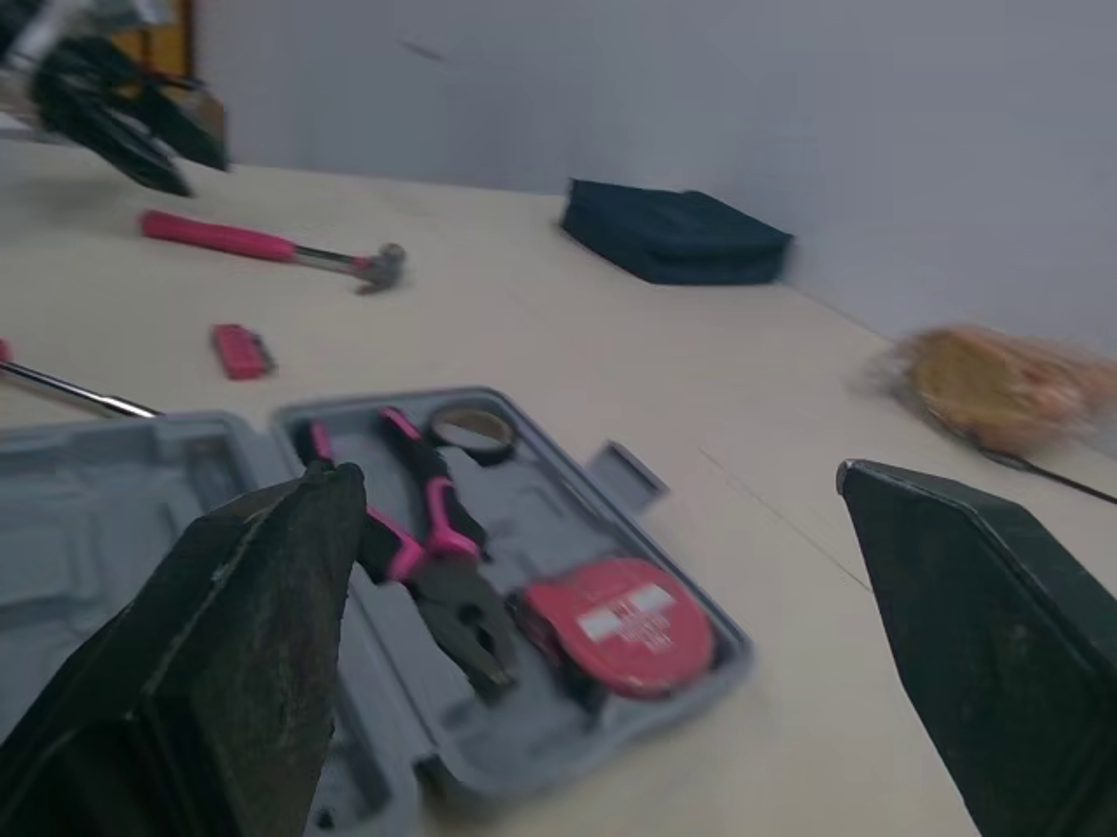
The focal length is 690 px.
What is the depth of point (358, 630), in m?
0.21
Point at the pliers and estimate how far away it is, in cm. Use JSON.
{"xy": [459, 605], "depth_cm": 22.9}
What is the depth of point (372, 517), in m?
0.25
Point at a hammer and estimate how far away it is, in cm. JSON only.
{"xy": [377, 271], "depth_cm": 50.0}
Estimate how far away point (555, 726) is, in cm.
20.5
